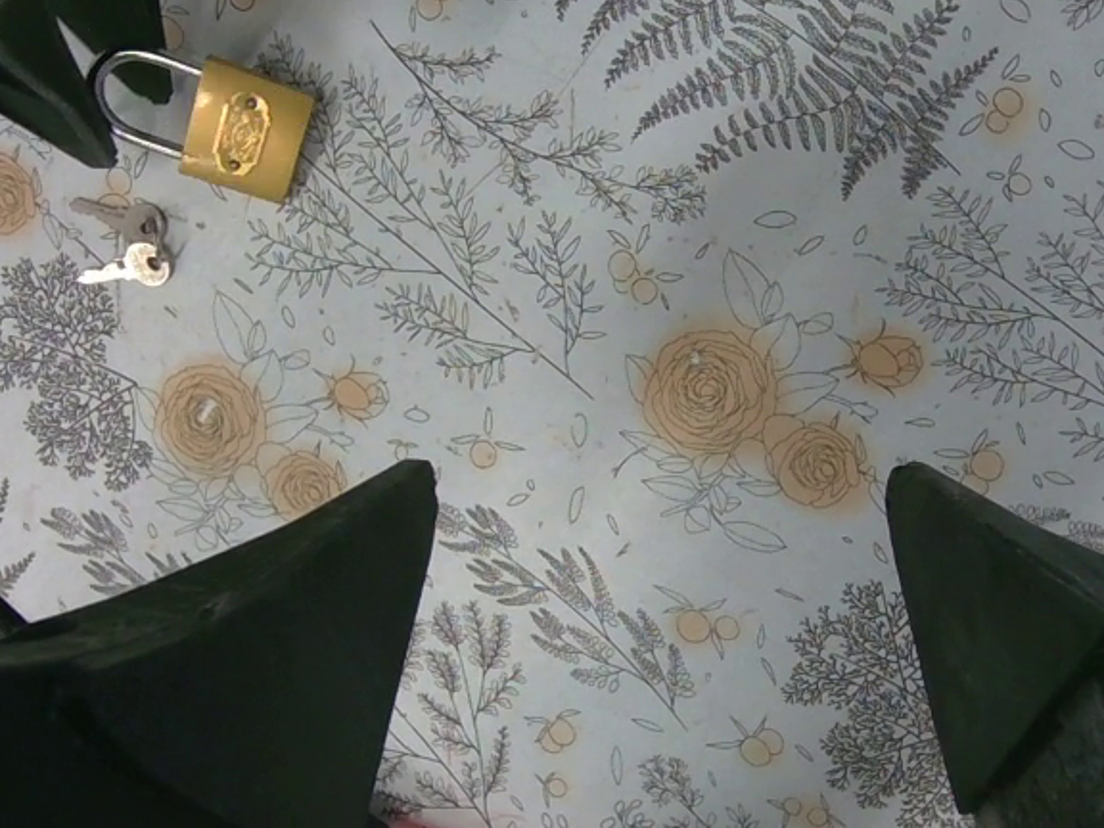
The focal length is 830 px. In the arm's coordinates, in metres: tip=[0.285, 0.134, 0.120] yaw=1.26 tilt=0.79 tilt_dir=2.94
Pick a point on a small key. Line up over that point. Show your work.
Small key: at (140, 267)
Where the gripper would land: (705, 403)
Error right in the image ≈ -0.190 m
Error up in the image ≈ 0.044 m
Image right, in the arm's axes = (cos(yaw), sin(yaw)) = (cos(1.26), sin(1.26)) = (0.306, 0.952)
Image up, in the arm's axes = (-sin(yaw), cos(yaw)) = (-0.952, 0.306)
Move = error right * image right + error up * image up = -0.190 * (0.306, 0.952) + 0.044 * (-0.952, 0.306) = (-0.100, -0.167) m
Goal = tip + move = (0.285, 0.134) + (-0.100, -0.167) = (0.185, -0.033) m
Distance to move = sqrt((-0.100)^2 + (-0.167)^2) = 0.195 m
Lined up to begin with (within 0.02 m)? 0.195 >= 0.02, so no
